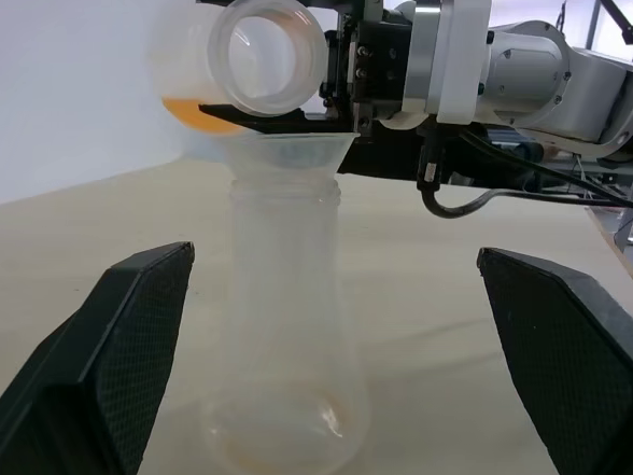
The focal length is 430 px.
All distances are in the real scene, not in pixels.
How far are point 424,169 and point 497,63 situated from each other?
0.060 metres

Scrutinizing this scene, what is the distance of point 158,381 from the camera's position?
0.078m

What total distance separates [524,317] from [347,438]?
0.164m

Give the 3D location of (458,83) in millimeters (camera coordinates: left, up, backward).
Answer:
(-62, 68, -186)

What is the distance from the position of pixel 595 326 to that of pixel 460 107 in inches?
5.76

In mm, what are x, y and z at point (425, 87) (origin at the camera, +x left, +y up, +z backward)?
(-48, 66, -188)

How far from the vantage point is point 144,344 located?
2.81 inches

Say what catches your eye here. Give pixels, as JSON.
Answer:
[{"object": "bottle", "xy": [286, 329]}]

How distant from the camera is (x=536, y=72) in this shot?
0.211m

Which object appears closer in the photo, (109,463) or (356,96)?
(109,463)

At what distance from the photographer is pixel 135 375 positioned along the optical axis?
0.068 m

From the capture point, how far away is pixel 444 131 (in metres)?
0.206

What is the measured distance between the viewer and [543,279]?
7.8 centimetres

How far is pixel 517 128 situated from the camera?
0.819 ft

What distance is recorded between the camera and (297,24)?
18.6 centimetres

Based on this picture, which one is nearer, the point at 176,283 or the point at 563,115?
the point at 176,283

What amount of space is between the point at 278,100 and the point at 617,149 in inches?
7.98

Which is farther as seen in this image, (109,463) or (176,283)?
(176,283)
